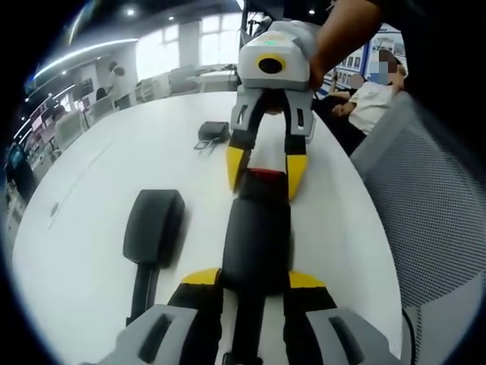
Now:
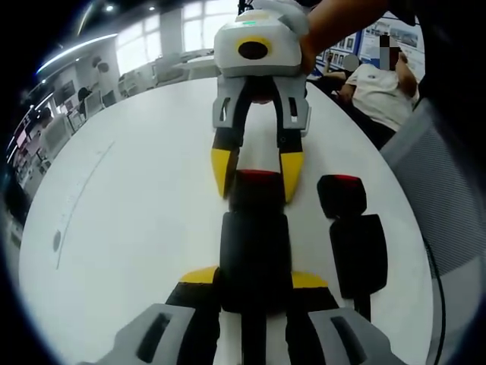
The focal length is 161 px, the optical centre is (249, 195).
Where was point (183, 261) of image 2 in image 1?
[123, 222]
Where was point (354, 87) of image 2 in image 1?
[355, 104]
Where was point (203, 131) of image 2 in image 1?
[175, 136]
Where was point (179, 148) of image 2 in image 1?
[153, 148]
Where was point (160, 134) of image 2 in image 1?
[145, 137]
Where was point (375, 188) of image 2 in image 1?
[324, 187]
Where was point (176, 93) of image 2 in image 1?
[173, 104]
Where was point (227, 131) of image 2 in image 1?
moved
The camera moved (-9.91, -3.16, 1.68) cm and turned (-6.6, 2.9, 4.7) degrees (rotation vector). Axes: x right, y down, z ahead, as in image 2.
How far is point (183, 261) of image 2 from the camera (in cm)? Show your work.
Same point in image 1: (123, 222)
Lens distortion: too large to triangulate
Estimated depth ≈ 13.0 cm
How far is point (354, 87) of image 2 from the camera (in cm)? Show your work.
Same point in image 1: (355, 104)
Lens distortion: too large to triangulate
Estimated depth ≈ 80.9 cm
